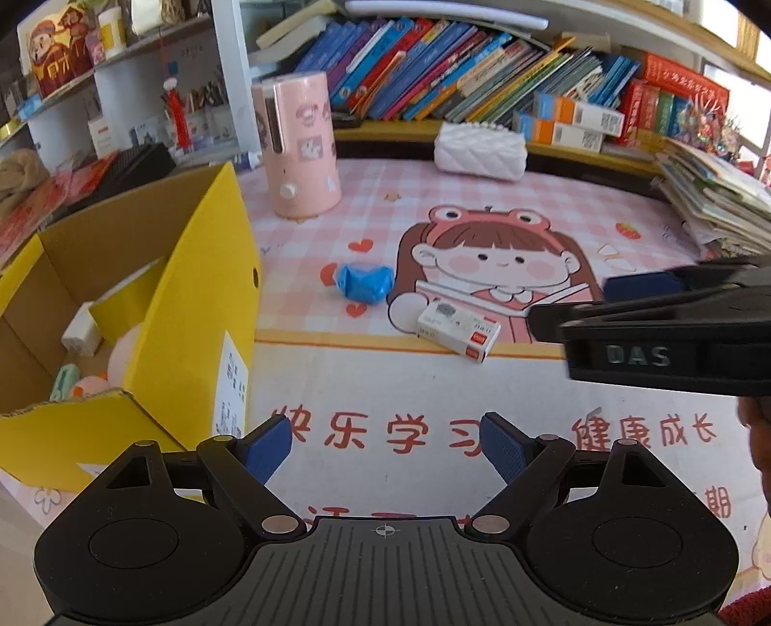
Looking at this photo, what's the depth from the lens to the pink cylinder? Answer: I'd say 29 cm.
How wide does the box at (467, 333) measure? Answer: Best guess: 3 cm.
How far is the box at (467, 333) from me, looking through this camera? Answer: Somewhere near 25 cm.
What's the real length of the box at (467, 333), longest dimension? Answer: Best guess, 6 cm.
